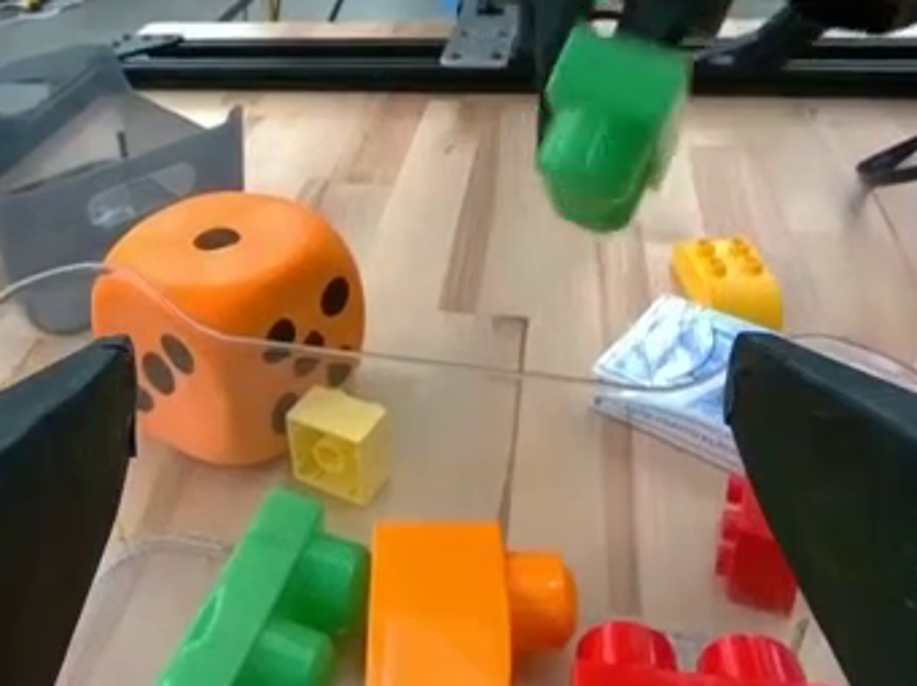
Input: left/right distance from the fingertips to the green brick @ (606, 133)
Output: Right 0.055 meters.
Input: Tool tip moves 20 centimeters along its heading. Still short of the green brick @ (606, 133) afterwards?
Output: No.
